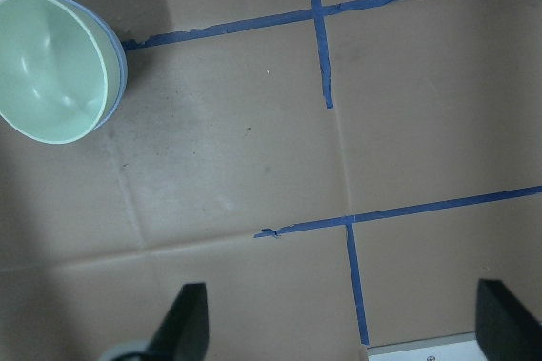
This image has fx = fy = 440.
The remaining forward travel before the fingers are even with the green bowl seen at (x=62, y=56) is 11.7 inches.
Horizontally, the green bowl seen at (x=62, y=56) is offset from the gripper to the left.
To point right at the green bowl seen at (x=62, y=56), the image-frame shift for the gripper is up.
